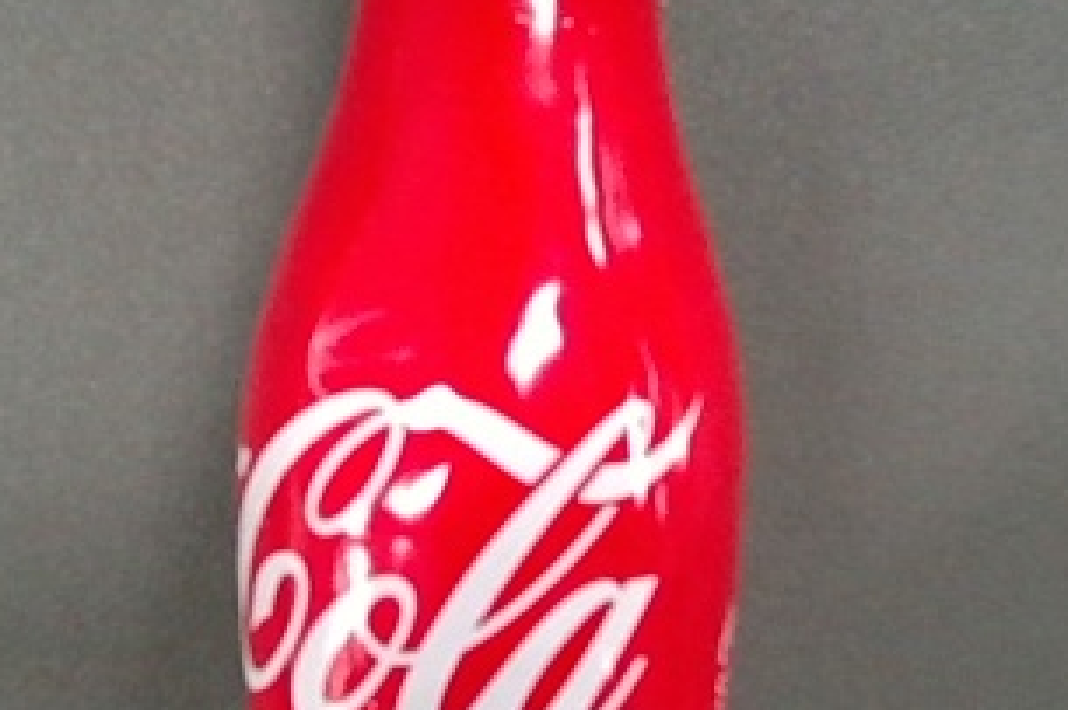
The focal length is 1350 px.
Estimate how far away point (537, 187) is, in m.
0.116
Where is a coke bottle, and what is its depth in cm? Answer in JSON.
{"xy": [488, 463], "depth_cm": 11.3}
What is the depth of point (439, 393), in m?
0.113
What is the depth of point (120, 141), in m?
0.151
